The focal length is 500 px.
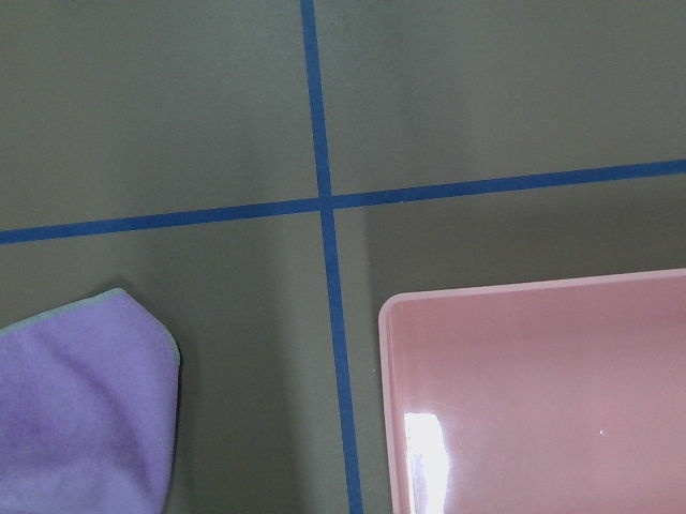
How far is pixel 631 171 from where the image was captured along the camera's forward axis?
36.7cm

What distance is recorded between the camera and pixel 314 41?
0.38 meters

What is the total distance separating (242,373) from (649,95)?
36.9 cm

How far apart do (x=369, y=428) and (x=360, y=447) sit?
0.050ft

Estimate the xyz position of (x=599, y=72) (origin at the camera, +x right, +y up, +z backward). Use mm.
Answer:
(190, 137, -368)

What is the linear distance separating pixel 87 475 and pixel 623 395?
0.39m

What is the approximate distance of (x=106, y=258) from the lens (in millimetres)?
381

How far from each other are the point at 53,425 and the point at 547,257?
38.6 cm

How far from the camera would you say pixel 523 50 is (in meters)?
0.37

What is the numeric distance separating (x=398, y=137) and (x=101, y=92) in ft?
0.76

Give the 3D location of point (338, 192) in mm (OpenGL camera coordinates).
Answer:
(-5, 48, -375)

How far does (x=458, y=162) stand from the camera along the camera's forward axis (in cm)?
37.1

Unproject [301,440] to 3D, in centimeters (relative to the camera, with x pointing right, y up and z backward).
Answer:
(-3.2, -14.0, -37.5)

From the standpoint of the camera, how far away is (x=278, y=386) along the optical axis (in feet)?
1.24

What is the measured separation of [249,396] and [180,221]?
14.4 centimetres

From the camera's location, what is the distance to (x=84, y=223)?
381 mm

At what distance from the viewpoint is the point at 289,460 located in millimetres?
376

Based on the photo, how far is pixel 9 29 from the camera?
15.06 inches
